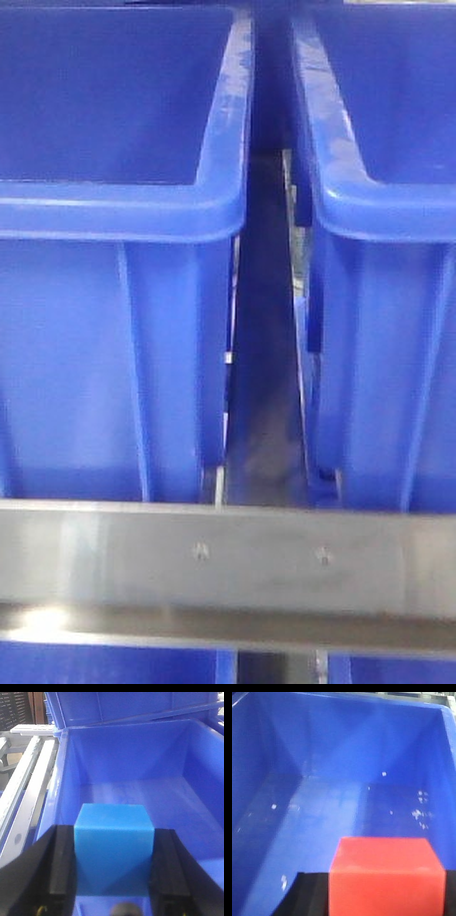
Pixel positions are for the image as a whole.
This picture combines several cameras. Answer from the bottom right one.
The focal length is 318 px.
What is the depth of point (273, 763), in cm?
62.7
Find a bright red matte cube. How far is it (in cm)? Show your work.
Location: (386, 900)
Opposite edges: (328, 904), (444, 904)
Size in pixels = 444 − 328 = 116 px
True size ≈ 3.4 cm
Distance from the camera = focal length × true size ÷ size in pixels = 318 × 3.4 ÷ 116 = 9.3 cm
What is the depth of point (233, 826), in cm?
50.6
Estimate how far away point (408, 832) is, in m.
0.541
